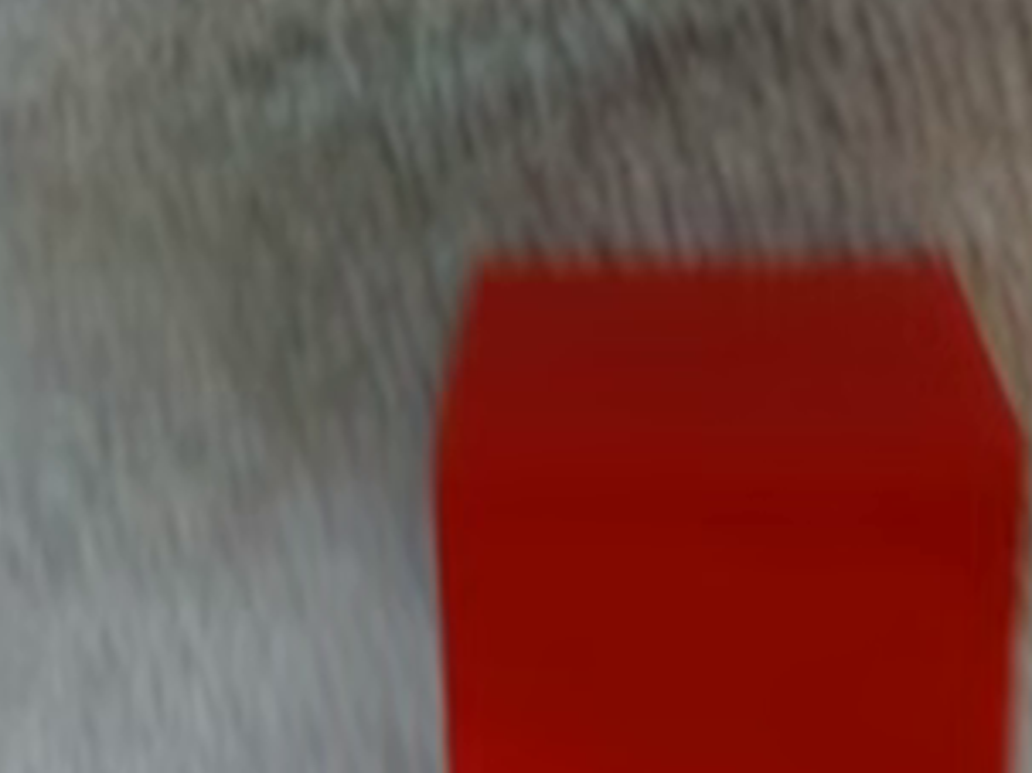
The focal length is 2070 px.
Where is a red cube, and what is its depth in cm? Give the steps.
Pixel: (723, 594)
Edge pixels: (441, 609), (1016, 609)
Span in the image = 1016 − 441 = 575 px
Actual span ≈ 3.6 cm
Distance = focal length × actual span / span in the image = 2070 × 3.6 / 575 = 13.0 cm
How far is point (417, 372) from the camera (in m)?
0.176
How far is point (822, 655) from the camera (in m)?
0.130
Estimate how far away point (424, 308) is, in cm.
17.4
